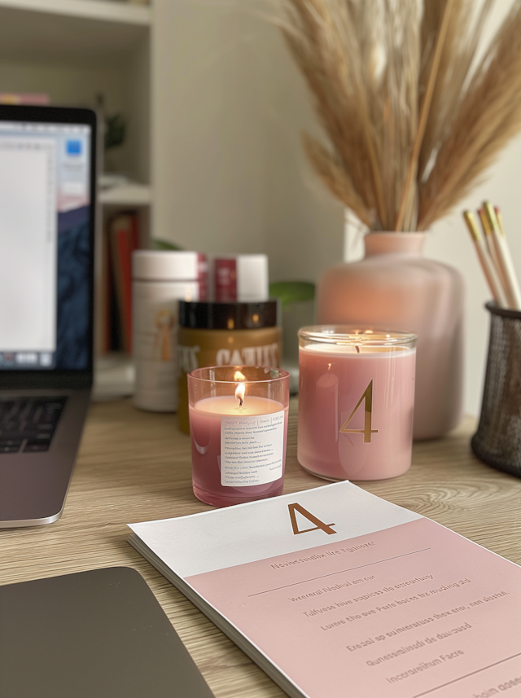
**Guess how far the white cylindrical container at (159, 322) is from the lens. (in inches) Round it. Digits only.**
33

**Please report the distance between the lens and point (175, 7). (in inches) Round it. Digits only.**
43

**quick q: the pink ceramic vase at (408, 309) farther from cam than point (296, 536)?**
Yes

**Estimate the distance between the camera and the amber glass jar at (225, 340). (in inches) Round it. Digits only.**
30

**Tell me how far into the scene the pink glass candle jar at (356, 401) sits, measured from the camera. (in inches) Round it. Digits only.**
26

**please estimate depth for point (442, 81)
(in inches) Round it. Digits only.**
30

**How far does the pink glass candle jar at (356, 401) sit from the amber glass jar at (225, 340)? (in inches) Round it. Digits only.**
6

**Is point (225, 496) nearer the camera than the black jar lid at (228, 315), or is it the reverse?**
point (225, 496)

